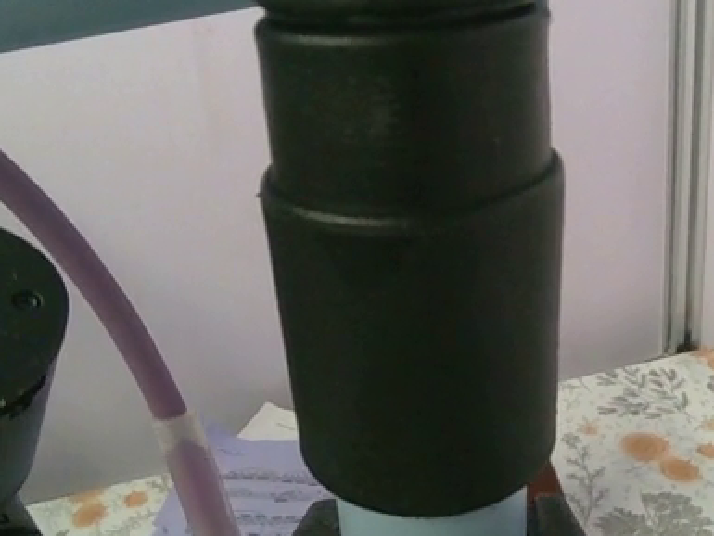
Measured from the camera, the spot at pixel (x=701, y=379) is 75.3 centimetres away.
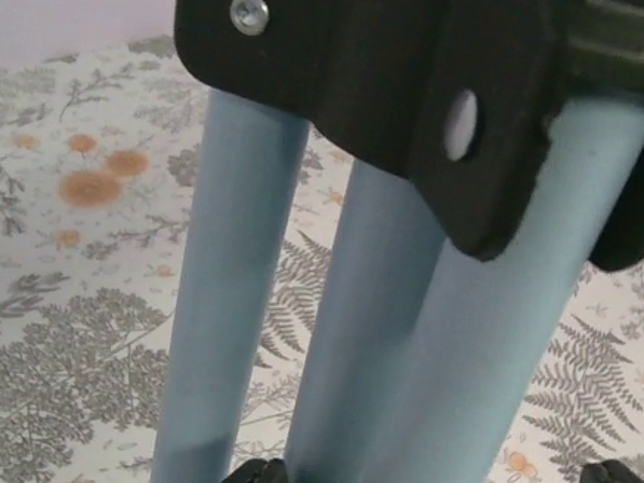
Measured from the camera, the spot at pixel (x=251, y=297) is 10.2 centimetres away.
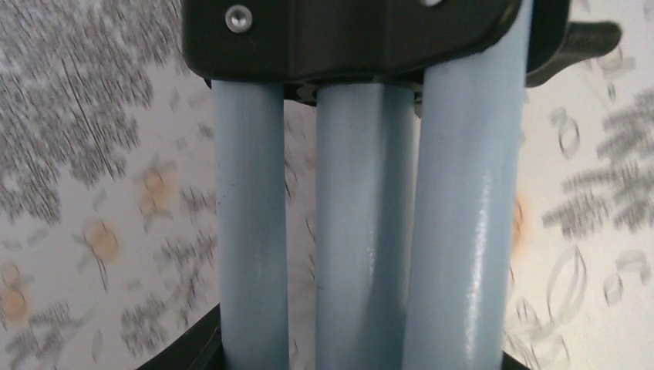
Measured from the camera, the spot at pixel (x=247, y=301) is 6.9 centimetres away.
